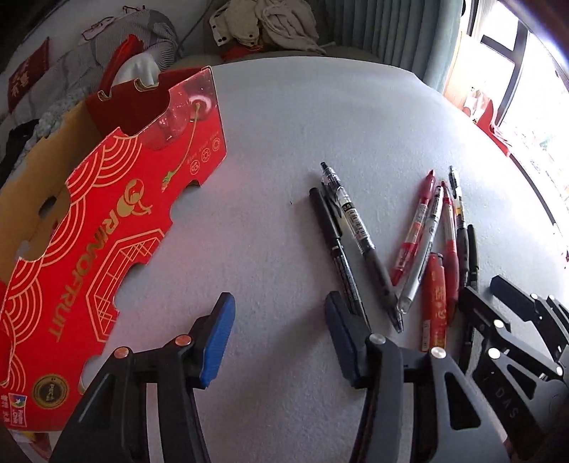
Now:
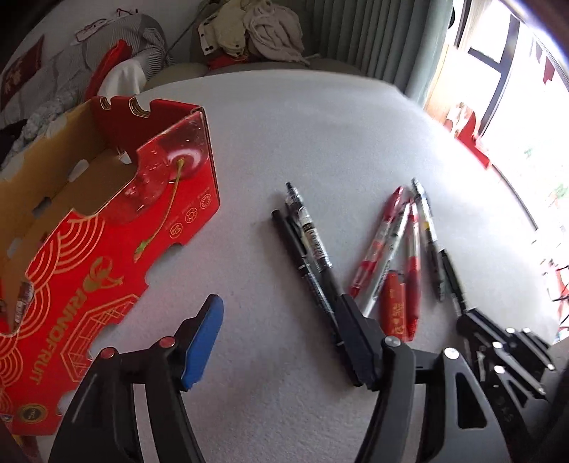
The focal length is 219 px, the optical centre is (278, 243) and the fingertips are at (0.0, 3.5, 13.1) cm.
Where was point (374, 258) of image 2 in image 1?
[415, 239]
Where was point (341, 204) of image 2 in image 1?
[376, 185]
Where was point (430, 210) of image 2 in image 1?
[462, 194]
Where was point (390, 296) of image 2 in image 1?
[432, 279]
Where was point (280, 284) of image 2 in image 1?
[311, 264]
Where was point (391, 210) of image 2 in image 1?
[427, 192]
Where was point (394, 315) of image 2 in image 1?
[437, 298]
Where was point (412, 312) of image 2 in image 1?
[452, 296]
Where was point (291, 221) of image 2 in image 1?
[329, 200]
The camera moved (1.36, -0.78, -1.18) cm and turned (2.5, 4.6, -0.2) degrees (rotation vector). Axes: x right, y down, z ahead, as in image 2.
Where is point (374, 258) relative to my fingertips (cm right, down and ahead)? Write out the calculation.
Same point in image 1: (415, 239)
Lens distortion: too large to triangulate
Depth by eye ~ 15.4 cm
Right of the camera ~ 7.2 cm
Down from the camera ~ 1.1 cm
Offset = (right, down, depth) - fingertips = (7.2, 1.1, 15.4) - (0.0, 3.5, 13.1) = (7.2, -2.4, 2.3) cm
Between the fingers? no
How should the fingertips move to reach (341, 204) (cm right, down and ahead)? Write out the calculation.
Same point in image 1: (376, 185)
Lens distortion: too large to triangulate
Depth by eye ~ 19.3 cm
Right of the camera ~ 5.8 cm
Down from the camera ~ -3.5 cm
Offset = (right, down, depth) - fingertips = (5.8, -3.5, 19.3) - (0.0, 3.5, 13.1) = (5.8, -7.0, 6.2) cm
Between the fingers? no
